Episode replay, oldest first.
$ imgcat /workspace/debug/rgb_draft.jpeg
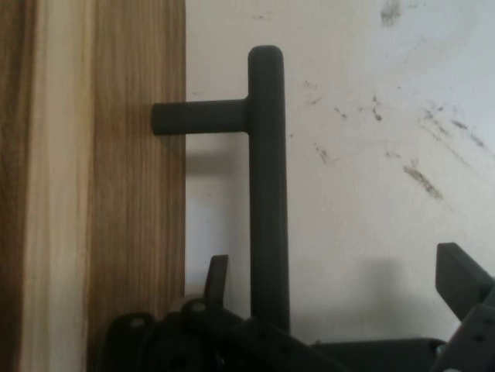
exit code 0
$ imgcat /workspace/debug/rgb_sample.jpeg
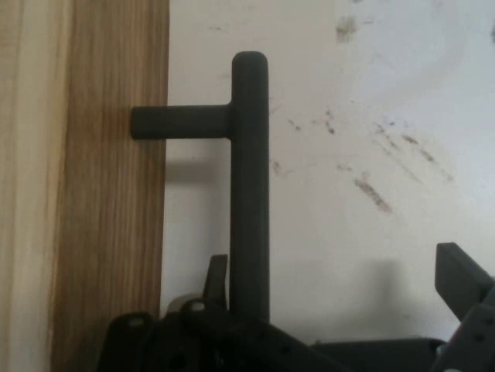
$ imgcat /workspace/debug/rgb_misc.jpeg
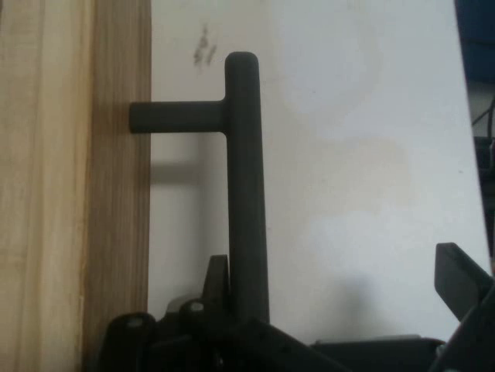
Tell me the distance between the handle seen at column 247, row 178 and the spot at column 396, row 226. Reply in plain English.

Best guess: 0.133 m.

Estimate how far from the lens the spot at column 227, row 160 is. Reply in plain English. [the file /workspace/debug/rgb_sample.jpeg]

The depth is 0.252 m.

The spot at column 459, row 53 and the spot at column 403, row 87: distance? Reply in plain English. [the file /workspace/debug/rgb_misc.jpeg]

Approximately 0.044 m.

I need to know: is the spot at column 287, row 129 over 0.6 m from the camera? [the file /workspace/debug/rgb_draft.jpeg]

no

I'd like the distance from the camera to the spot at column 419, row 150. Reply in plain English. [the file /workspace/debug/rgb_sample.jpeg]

That's 0.242 m.

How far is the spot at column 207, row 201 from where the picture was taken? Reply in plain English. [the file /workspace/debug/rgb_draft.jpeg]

0.256 m.

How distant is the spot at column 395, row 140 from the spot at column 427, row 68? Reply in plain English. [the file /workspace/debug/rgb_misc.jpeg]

roughly 0.052 m

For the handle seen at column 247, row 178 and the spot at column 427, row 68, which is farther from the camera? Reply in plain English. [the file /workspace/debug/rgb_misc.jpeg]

Looks like the spot at column 427, row 68.

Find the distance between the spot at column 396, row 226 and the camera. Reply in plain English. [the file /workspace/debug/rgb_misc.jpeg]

About 0.260 m from the camera.

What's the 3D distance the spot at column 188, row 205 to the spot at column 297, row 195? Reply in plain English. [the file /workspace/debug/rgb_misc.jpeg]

Best guess: 0.061 m.

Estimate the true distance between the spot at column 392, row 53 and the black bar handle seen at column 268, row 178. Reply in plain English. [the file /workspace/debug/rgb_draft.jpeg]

About 0.122 m.

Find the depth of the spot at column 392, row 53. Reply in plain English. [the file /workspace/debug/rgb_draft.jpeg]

About 0.254 m from the camera.

